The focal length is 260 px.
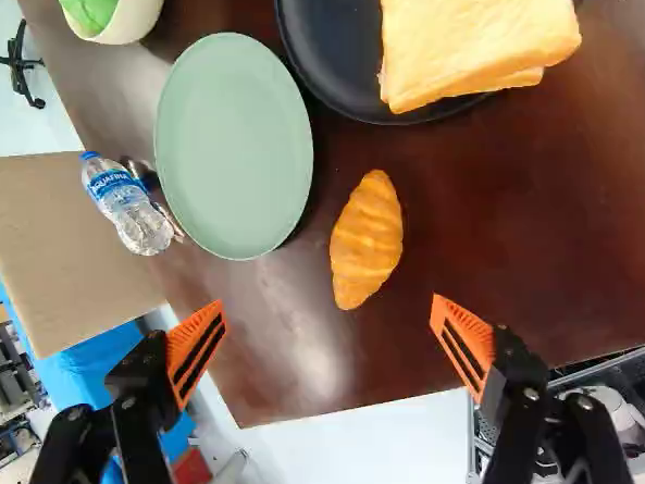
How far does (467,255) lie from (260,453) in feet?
7.096

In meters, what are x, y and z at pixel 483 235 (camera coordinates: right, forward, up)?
(0.141, 0.222, 0.006)

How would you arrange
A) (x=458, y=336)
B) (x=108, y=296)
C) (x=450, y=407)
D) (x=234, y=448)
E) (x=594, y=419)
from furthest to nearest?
1. (x=234, y=448)
2. (x=450, y=407)
3. (x=108, y=296)
4. (x=458, y=336)
5. (x=594, y=419)

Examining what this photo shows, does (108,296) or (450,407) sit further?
(450,407)

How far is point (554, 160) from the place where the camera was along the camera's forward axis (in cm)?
19.0

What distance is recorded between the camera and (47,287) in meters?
0.568

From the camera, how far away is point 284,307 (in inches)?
13.75

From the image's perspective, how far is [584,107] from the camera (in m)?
0.176

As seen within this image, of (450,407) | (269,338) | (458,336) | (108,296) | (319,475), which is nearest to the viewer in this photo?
(458,336)

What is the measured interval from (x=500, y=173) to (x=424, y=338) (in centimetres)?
17.2

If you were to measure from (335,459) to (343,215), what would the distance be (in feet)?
5.585

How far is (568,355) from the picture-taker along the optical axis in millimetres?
209

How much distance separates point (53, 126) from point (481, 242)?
9.512 feet

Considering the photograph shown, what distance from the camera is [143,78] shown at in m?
0.385

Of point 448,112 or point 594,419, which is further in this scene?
point 448,112

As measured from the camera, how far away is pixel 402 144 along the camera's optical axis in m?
0.239

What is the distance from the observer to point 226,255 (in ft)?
1.153

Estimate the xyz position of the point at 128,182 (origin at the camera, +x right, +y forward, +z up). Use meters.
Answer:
(-0.295, 0.406, 0.091)

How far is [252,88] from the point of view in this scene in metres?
0.294

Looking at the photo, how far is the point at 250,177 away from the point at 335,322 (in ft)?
0.673

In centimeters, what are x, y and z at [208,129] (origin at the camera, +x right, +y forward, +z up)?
(-14.6, 34.0, 14.3)

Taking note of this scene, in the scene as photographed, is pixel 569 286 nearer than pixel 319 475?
Yes

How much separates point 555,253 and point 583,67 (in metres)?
0.135
